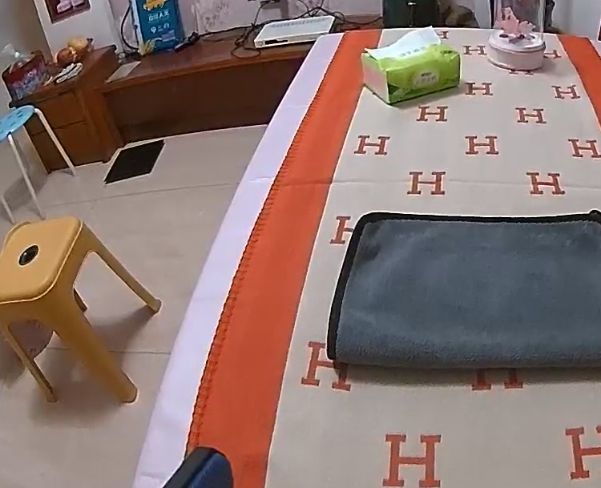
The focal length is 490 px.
Checking: how far is the spot at pixel (350,227) from my camera right now?
55.7 centimeters
Checking: how far is the spot at pixel (401,207) from my camera right now?
56.7 centimeters
Checking: how far is the spot at pixel (96,330) from my camera right now?
159.2 centimeters
Checking: how far is the spot at pixel (221,424) from my camera right now?
41.4 centimeters
Checking: how far is the spot at pixel (557,426) from my camera right now?
34.0 centimeters
